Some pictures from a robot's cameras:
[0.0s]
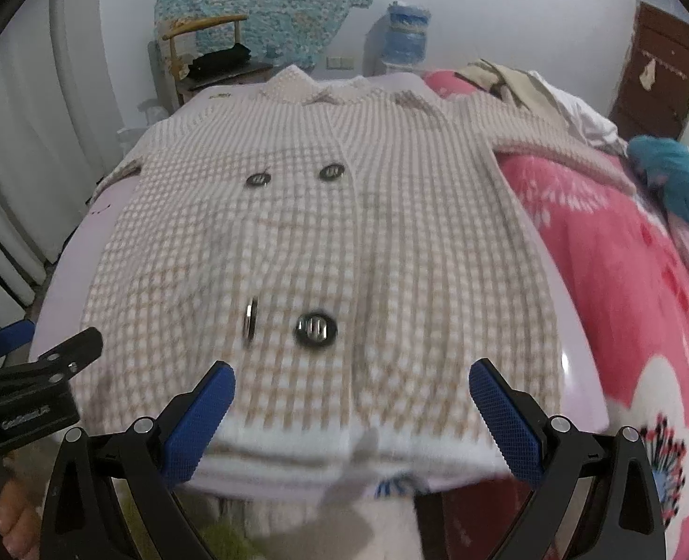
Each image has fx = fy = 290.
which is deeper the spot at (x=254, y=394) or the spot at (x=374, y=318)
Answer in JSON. {"value": "spot at (x=374, y=318)"}
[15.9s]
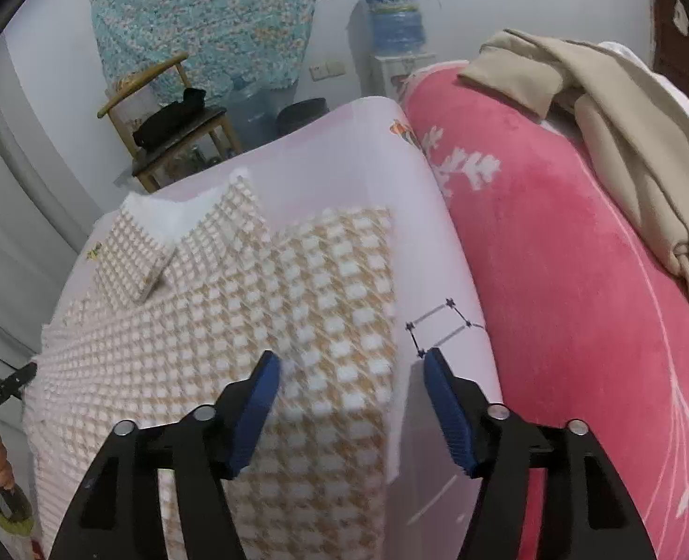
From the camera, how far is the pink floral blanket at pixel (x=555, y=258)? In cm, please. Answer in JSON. {"value_cm": 12.2}
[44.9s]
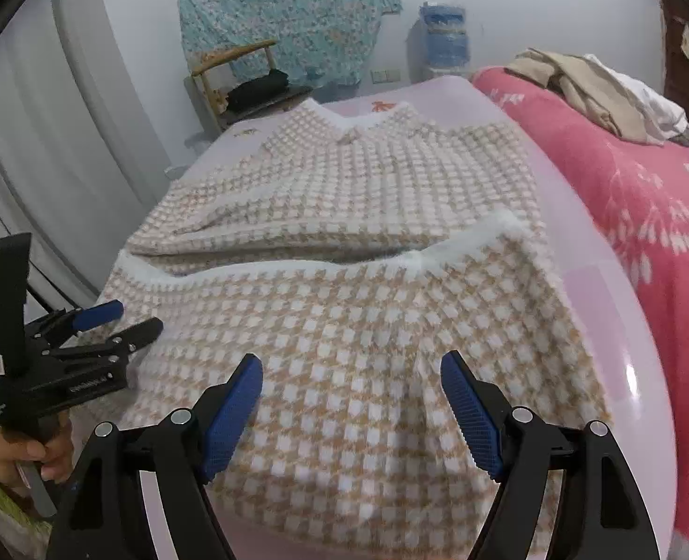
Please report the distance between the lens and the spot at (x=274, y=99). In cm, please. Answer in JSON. {"value_cm": 100.4}
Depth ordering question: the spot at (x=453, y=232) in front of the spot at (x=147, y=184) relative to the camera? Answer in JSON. {"value": true}
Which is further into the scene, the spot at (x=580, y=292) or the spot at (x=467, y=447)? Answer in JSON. {"value": "spot at (x=580, y=292)"}
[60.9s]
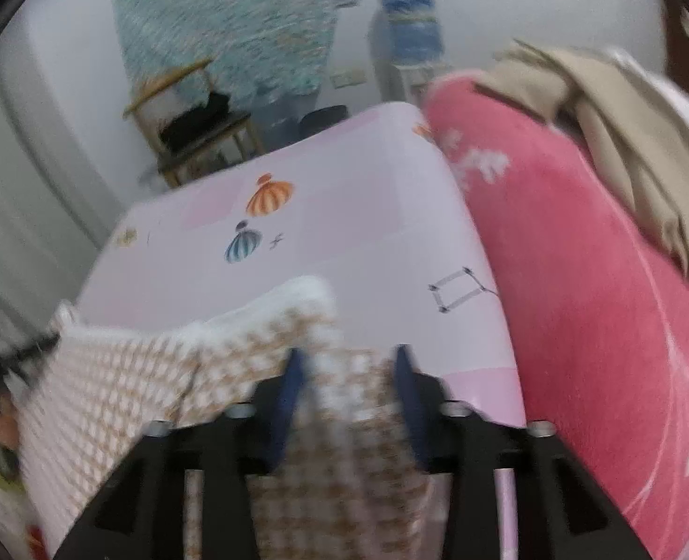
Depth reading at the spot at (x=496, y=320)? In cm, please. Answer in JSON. {"value_cm": 14.2}
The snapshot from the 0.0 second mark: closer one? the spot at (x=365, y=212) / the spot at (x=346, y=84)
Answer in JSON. {"value": "spot at (x=365, y=212)"}
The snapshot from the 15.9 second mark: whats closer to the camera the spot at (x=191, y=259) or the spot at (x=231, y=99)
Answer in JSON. {"value": "spot at (x=191, y=259)"}
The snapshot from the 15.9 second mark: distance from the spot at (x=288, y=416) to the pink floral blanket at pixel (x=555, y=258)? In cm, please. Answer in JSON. {"value_cm": 15.6}
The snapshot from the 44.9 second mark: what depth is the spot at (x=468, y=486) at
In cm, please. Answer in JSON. {"value_cm": 9.7}
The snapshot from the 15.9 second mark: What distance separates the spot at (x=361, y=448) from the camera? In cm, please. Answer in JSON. {"value_cm": 10.4}
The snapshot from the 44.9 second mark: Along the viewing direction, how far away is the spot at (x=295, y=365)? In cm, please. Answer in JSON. {"value_cm": 14.3}
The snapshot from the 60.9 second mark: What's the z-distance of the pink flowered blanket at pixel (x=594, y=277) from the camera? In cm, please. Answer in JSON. {"value_cm": 11.0}
